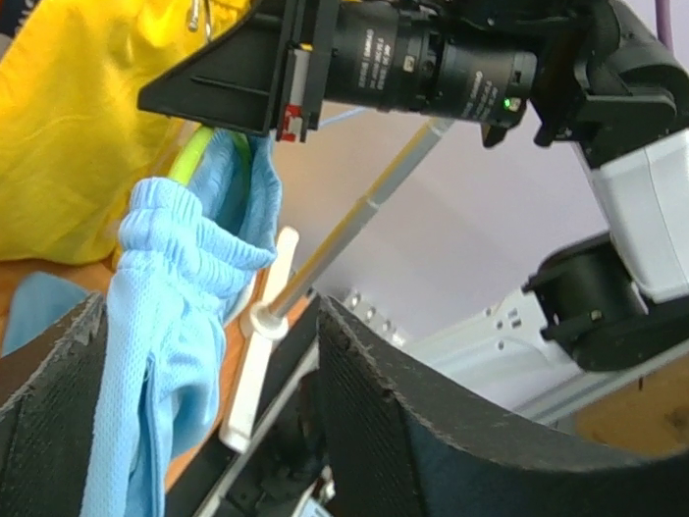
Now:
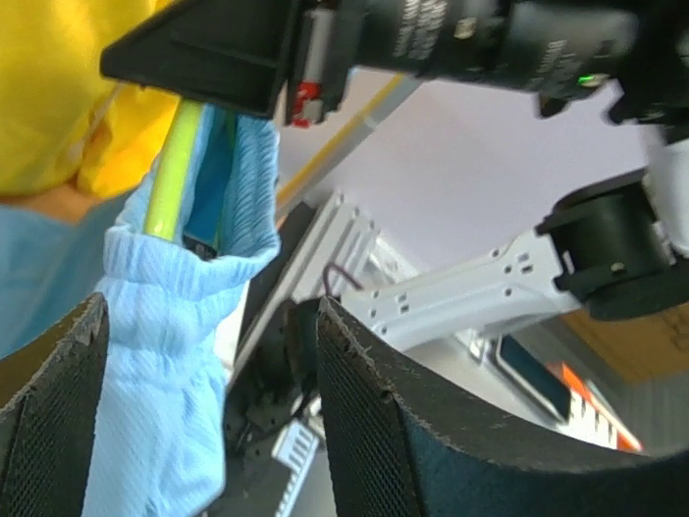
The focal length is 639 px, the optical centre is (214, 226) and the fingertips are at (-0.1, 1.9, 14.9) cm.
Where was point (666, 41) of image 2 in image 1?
[564, 75]
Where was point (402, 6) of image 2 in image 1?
[360, 46]
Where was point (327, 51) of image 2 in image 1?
[305, 79]
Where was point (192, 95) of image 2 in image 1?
[206, 121]
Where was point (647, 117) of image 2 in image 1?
[561, 134]
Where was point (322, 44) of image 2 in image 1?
[301, 74]
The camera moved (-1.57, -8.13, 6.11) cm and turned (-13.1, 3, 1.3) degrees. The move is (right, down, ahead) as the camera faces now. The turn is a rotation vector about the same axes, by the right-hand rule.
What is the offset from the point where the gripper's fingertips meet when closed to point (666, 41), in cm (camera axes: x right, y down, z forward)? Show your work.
Match in image 1: (564, 75)
Lens distortion: small
Corrected for the turn = (564, 75) rotated by (13.1, -3, -1.3) degrees = (544, -93)
Disparity in y = -93 - 41 = -134 px
Pixels from centre = -93 - 226 = -319 px
Depth = (focal length · move down - pixels from centre · move ahead) / disparity = (639 · (-8.13) - (-319) · 6.11) / (-134) = (-5195.07 - (-1949.09)) / (-134) = -3245.98 / (-134) = 24.2 cm
Right of the camera ≈ 17.3 cm
Down from the camera ≈ -7.1 cm
From the fingertips = (right, down, depth) - fingertips = (17.3, -7.1, 24.2) - (-0.1, 1.9, 14.9) = (17.4, -9.0, 9.3) cm
Would closing now pinch that exact spot? no
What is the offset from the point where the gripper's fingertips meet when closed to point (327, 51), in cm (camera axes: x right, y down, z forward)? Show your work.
Match in image 1: (305, 79)
Lens distortion: small
Corrected for the turn = (305, 79) rotated by (13.1, -3, -1.3) degrees = (272, -87)
Disparity in y = -87 - 51 = -138 px
Pixels from centre = -87 - 226 = -313 px
Depth = (focal length · move down - pixels from centre · move ahead) / disparity = (639 · (-8.13) - (-313) · 6.11) / (-138) = (-5195.07 - (-1912.43)) / (-138) = -3282.64 / (-138) = 23.8 cm
Right of the camera = (x - centre x) · depth / focal length = (327 - 214) · 23.8 / 639 = 4.2 cm
Down from the camera = (y - centre y) · depth / focal length = (51 - 226) · 23.8 / 639 = -6.5 cm
From the fingertips = (right, down, depth) - fingertips = (4.2, -6.5, 23.8) - (-0.1, 1.9, 14.9) = (4.3, -8.4, 8.9) cm
Would closing now pinch that exact spot? no
